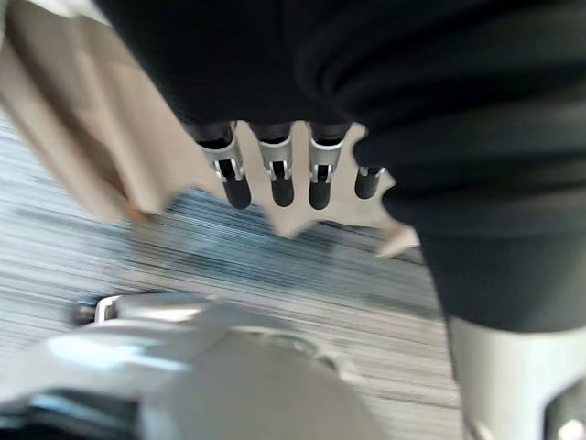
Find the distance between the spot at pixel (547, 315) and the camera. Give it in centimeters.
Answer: It's 5.5 centimeters away.
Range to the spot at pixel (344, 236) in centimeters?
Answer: Somewhere near 63.3 centimeters.
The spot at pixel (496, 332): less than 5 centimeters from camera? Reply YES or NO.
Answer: NO
